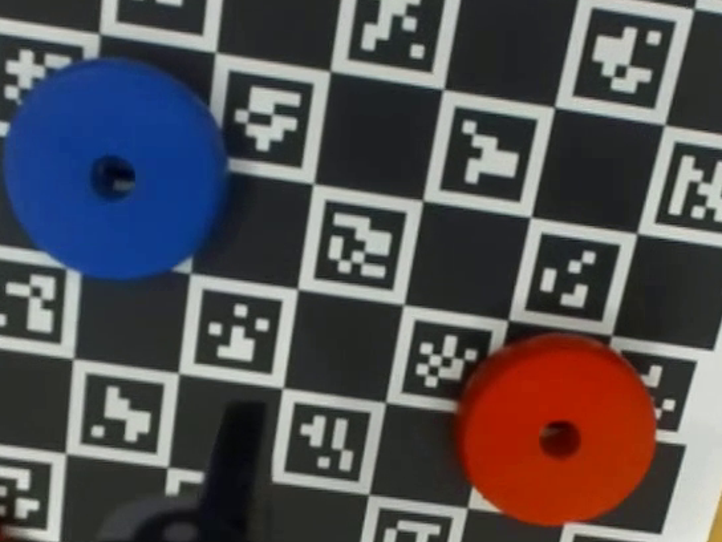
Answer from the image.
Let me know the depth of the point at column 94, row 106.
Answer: 161 mm
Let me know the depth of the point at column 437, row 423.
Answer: 189 mm
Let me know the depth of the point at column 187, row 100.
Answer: 163 mm
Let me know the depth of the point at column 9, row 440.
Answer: 187 mm
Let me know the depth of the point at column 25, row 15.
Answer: 166 mm
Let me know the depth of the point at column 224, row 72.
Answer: 170 mm
